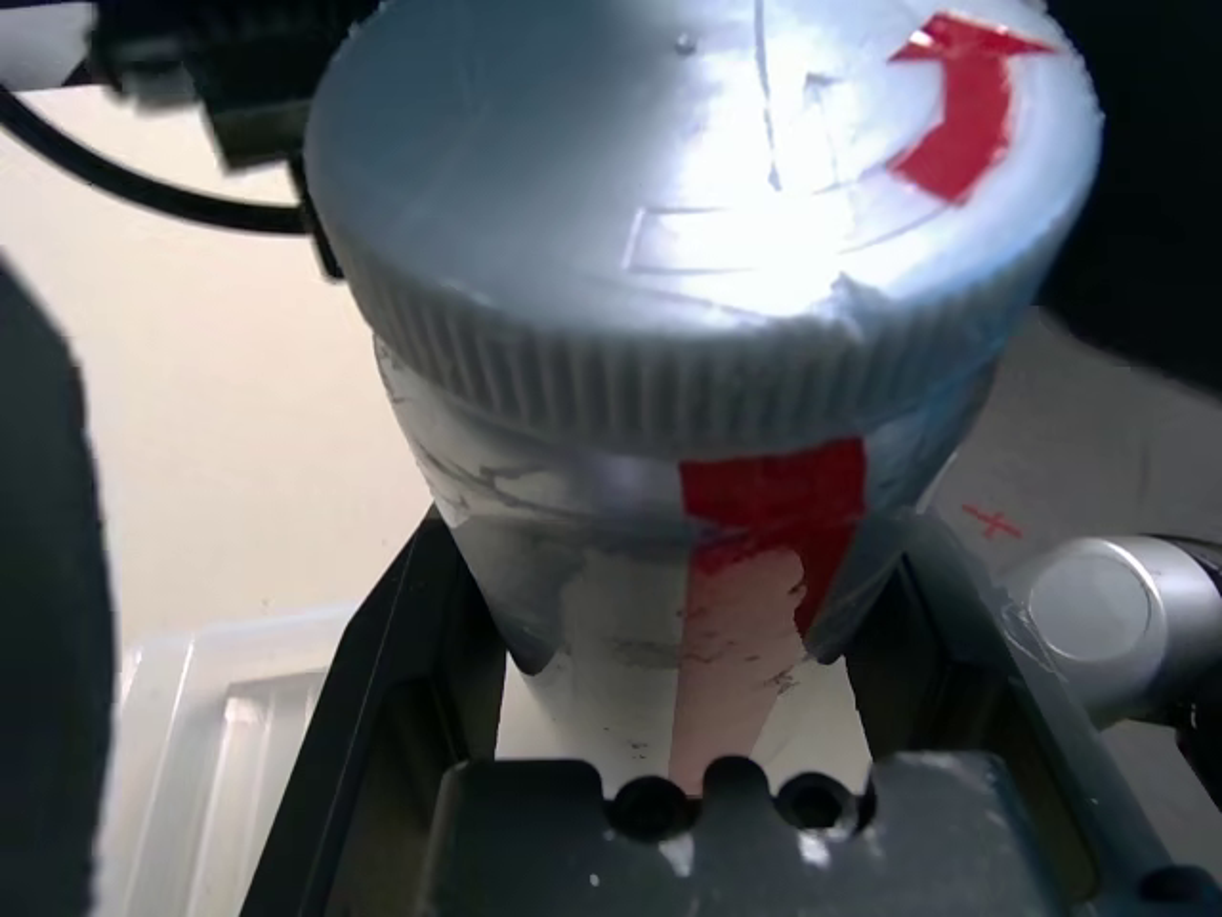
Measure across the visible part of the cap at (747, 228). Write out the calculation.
Real size ~ 4.8 cm
Opposite edges: (327, 228), (1068, 228)
Size in the image = 1068 - 327 = 741 px
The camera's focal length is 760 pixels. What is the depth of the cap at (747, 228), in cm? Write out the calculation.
Depth = focal length * real size / size in the image = 760 * 4.8 / 741 = 4.9 cm
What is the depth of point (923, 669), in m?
0.081
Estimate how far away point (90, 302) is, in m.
0.356
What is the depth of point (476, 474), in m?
0.061
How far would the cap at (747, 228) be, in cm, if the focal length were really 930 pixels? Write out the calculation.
Depth = focal length * real size / size in the image = 930 * 4.8 / 741 = 6.0 cm
